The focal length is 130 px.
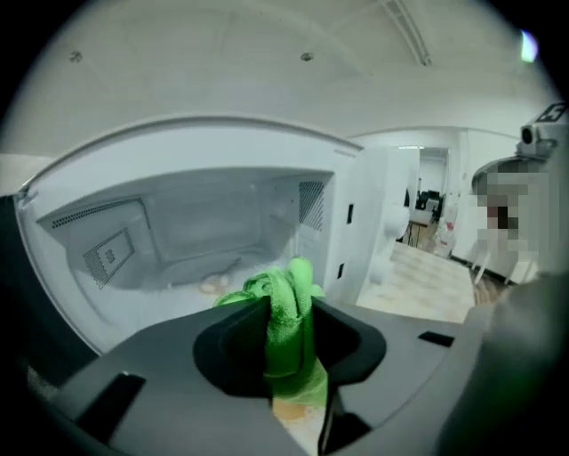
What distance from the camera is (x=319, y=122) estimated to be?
309.4 cm

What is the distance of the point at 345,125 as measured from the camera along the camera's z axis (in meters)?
2.637

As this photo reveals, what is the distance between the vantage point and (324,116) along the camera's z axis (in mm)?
2906

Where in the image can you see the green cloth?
(293, 280)

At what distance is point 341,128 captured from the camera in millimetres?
2753

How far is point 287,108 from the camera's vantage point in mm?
3328

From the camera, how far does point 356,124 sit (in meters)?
2.423

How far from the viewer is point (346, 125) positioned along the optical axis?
262.0 cm
